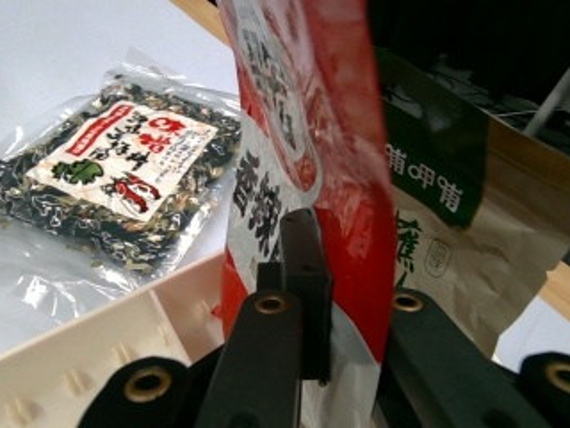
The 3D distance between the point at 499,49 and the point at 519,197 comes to 2047 millimetres.
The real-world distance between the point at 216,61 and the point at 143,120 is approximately 156 millimetres.
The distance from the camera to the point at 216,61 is 452 millimetres.
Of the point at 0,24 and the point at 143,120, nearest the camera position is the point at 143,120.
